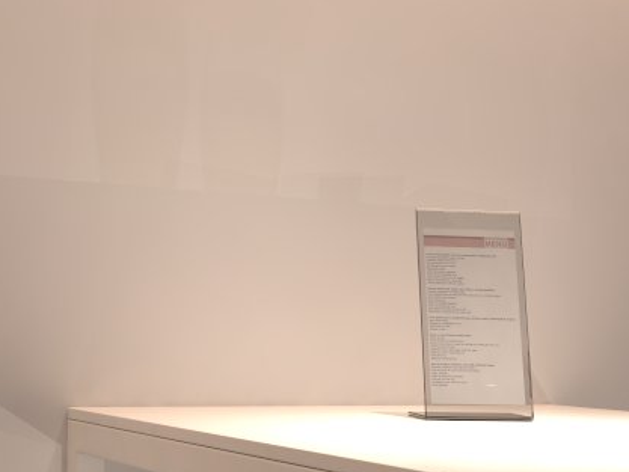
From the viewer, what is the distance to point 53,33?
7.16 feet

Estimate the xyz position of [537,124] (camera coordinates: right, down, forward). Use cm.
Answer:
(44, -22, 266)

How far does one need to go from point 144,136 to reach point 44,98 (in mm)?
178

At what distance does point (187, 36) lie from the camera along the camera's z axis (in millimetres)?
2300

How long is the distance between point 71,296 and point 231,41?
1.73 ft

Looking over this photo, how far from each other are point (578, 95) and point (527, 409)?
867 millimetres

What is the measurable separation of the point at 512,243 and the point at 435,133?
1.45 feet

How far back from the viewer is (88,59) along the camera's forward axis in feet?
7.25

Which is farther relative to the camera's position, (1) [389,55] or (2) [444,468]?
(1) [389,55]

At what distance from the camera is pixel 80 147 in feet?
7.19

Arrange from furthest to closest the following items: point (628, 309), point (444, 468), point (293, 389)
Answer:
point (628, 309), point (293, 389), point (444, 468)

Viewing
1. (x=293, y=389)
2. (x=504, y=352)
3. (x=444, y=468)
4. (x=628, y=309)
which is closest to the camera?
(x=444, y=468)

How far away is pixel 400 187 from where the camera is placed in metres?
2.49

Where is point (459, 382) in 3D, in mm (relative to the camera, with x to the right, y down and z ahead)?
(224, 226, 2060)

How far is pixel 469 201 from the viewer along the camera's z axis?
257cm

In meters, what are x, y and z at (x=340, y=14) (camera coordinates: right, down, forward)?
(0.05, -0.40, 2.45)

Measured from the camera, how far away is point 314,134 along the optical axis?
2.41 metres

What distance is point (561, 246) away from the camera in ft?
8.77

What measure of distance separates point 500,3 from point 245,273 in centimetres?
76

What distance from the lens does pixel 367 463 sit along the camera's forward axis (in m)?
1.34

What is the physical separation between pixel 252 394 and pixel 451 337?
0.42 metres

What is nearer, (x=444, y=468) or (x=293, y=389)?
(x=444, y=468)
